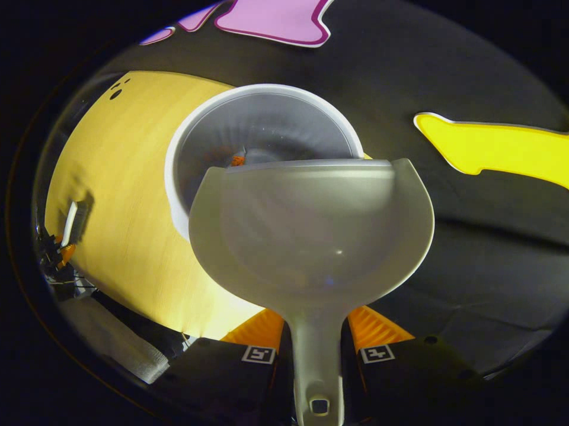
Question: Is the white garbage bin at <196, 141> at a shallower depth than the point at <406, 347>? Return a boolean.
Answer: false

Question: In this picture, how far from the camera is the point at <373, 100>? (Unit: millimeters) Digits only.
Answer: 201

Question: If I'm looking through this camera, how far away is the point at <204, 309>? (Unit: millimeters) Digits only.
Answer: 352

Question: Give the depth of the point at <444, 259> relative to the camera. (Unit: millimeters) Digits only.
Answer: 370

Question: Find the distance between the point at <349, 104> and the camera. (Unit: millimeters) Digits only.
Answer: 242

